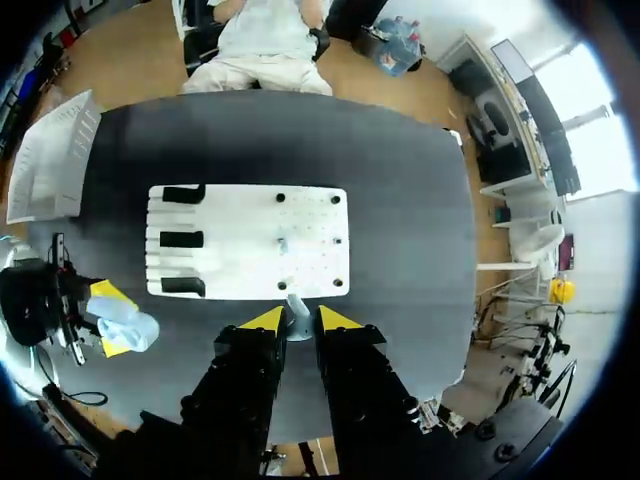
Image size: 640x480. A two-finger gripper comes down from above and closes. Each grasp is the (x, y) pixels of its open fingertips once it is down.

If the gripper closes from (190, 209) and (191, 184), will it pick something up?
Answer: Yes

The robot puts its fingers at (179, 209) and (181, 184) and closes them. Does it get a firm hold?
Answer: Yes

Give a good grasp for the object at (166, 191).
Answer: [[186, 212], [189, 181]]

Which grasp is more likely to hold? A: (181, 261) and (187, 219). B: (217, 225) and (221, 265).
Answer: A

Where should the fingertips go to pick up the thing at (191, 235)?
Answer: [[184, 255], [185, 224]]

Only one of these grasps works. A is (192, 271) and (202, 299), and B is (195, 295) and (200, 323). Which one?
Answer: A

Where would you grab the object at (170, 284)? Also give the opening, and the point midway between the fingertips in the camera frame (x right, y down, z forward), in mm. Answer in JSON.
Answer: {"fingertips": [[186, 269], [188, 299]], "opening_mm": 41, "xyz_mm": [-161, 69, 244]}

